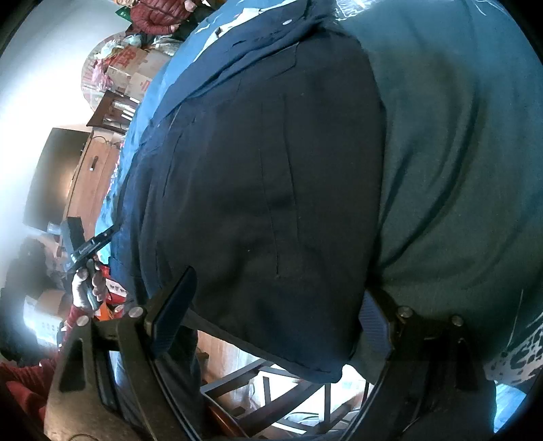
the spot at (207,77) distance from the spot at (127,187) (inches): 11.6
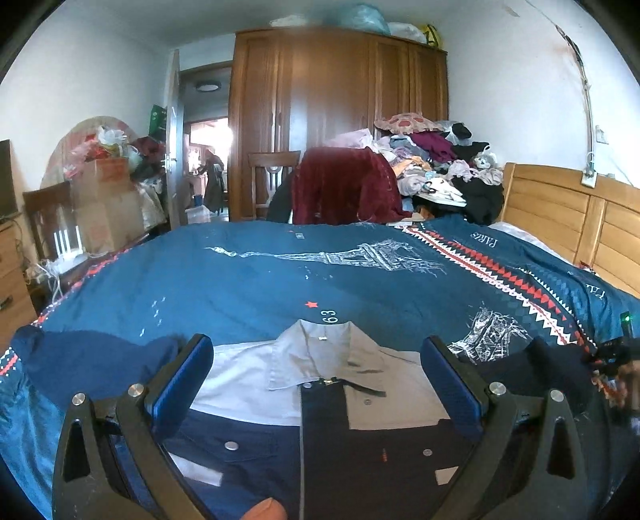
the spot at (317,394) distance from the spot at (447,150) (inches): 67.5
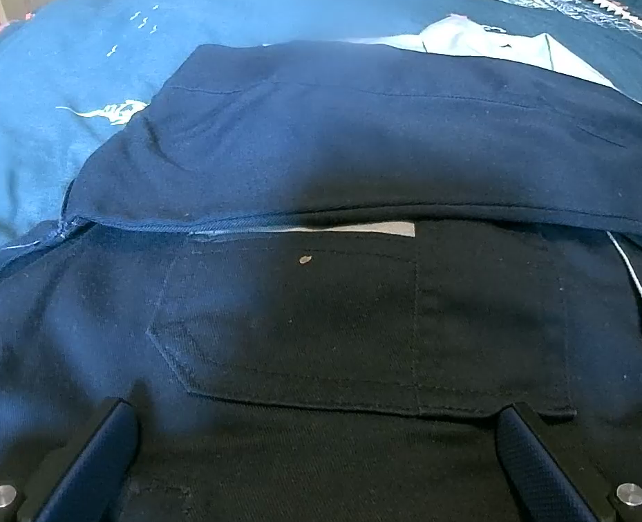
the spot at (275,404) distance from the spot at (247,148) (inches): 4.4
